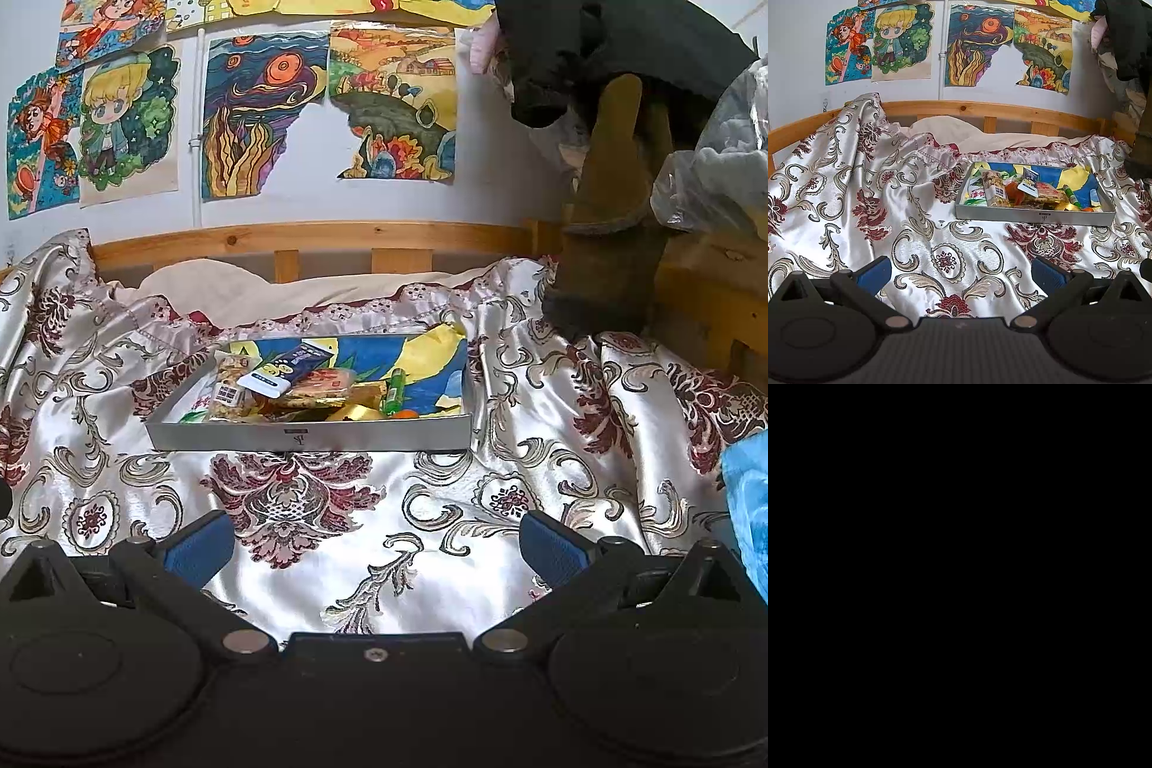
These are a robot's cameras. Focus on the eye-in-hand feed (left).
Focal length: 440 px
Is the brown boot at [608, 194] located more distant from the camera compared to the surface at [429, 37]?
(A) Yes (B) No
(B)
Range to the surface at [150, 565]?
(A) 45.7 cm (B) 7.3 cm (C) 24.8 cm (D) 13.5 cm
(B)
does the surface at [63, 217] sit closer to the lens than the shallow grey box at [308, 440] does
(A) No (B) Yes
(A)
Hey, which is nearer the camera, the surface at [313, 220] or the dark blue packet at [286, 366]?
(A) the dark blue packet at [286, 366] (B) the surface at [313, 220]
(A)
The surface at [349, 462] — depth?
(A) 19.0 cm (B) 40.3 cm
(B)
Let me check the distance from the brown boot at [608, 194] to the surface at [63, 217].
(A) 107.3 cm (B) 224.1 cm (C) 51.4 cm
(A)
